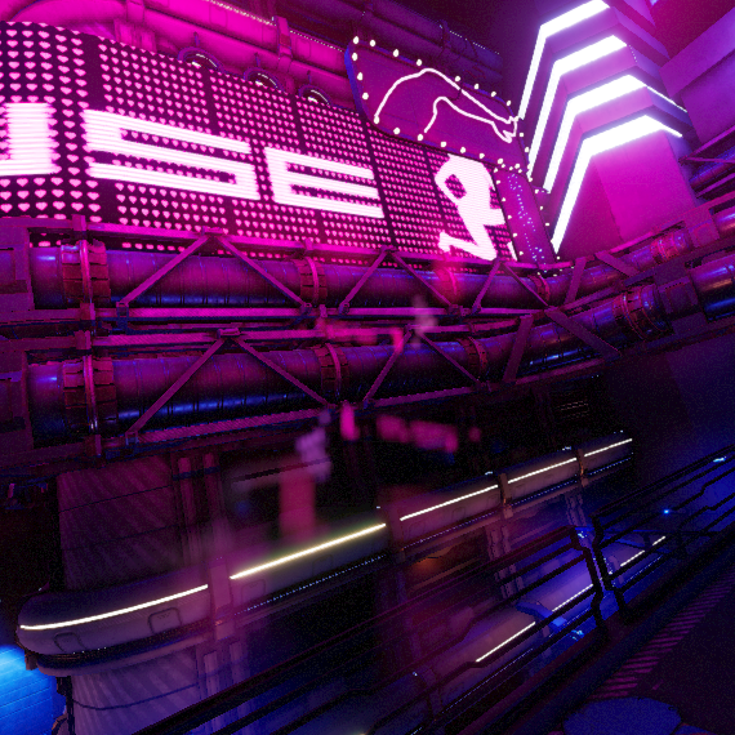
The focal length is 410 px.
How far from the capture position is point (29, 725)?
56.8 ft

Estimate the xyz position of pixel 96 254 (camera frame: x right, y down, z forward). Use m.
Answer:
(-5.57, -2.31, 8.66)

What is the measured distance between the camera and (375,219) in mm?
14791

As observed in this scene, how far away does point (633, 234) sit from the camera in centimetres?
1992

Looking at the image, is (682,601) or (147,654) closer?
(682,601)

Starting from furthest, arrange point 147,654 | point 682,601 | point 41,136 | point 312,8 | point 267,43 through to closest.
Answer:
point 312,8 → point 267,43 → point 41,136 → point 147,654 → point 682,601

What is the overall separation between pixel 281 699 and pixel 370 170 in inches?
623

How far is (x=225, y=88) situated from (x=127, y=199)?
5.41 meters

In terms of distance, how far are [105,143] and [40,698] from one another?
22.3m

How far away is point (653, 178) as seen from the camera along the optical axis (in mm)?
19963

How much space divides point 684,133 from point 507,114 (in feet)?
34.8

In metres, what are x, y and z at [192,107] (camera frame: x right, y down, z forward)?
(-5.13, -7.63, 12.42)

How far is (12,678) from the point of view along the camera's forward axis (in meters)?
17.5

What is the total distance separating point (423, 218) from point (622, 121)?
45.0 feet

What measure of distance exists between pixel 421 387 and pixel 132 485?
8168 millimetres

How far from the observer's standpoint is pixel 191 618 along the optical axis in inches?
373

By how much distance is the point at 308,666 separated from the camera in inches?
113

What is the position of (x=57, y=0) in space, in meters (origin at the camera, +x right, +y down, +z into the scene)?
(-9.51, -11.26, 13.14)

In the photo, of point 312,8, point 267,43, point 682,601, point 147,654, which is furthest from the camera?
point 312,8

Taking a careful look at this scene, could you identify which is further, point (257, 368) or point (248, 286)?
point (248, 286)

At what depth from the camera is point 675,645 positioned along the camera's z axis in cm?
429

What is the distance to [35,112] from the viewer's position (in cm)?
1040
